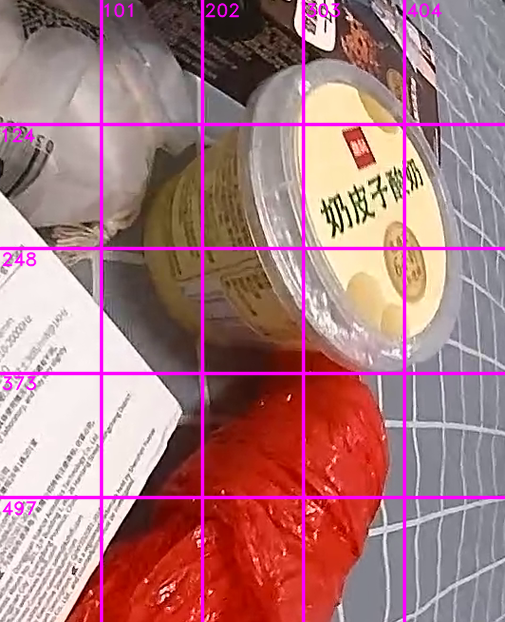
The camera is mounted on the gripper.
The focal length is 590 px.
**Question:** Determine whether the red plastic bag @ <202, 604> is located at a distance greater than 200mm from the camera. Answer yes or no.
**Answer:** No.

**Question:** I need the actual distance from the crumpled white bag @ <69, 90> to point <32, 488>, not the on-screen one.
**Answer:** Approx. 89mm.

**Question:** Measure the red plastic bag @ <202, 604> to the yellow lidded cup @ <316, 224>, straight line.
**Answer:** Approx. 89mm.

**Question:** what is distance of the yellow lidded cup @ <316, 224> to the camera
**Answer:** Approx. 133mm.

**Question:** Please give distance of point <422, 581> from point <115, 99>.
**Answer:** Approx. 276mm.

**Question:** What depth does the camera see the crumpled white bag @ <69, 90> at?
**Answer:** Approx. 126mm.

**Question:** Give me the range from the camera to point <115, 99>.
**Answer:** Approx. 138mm.

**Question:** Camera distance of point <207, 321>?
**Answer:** Approx. 170mm.

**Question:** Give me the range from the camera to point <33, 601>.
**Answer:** Approx. 94mm.

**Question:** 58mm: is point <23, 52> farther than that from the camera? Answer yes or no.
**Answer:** Yes.

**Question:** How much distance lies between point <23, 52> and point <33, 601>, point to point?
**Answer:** Approx. 123mm.

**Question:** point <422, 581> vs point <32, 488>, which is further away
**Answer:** Point <422, 581>.

